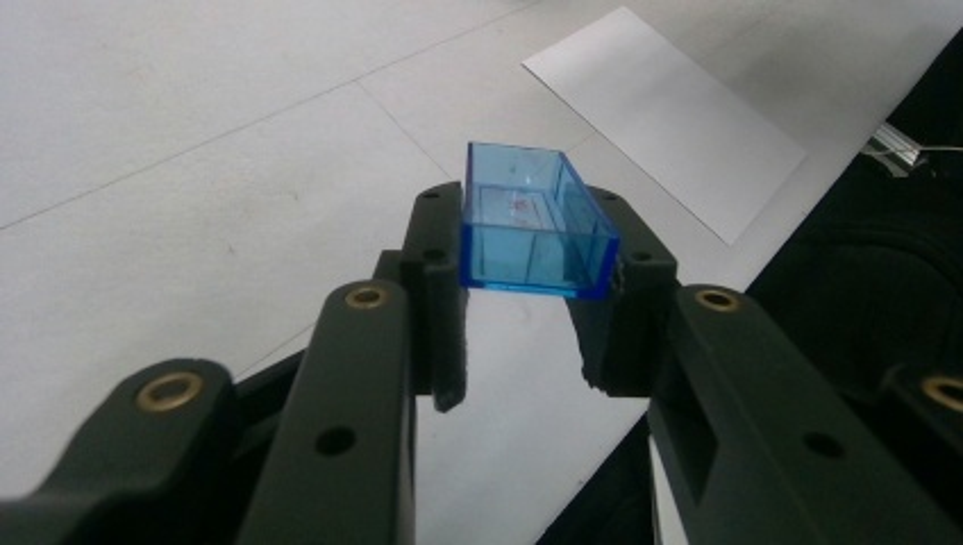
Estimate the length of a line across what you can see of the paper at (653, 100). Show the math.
Physical size ≈ 14.5 cm
Opposite edges: (576, 34), (767, 198)
Size in pixels = √((767 − 576)² + (198 − 34)²) = 252 px
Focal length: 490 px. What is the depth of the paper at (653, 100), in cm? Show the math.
Distance = focal length × physical size ÷ size in pixels = 490 × 14.5 ÷ 252 = 28.2 cm
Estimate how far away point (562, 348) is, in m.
0.20
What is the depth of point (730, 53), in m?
0.32
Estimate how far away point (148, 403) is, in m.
0.06
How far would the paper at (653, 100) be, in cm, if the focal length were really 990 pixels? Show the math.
Distance = focal length × physical size ÷ size in pixels = 990 × 14.5 ÷ 252 = 57.0 cm
